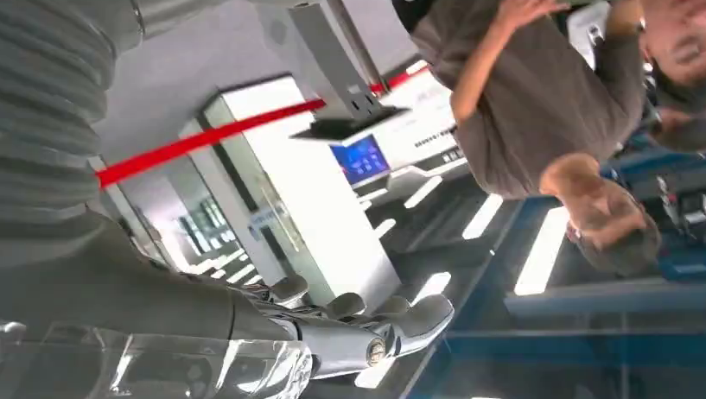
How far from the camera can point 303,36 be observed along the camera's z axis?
4.853 ft

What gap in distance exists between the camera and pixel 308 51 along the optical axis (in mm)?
1488

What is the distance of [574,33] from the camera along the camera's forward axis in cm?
176.4

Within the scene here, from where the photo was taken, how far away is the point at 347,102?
4.946 feet
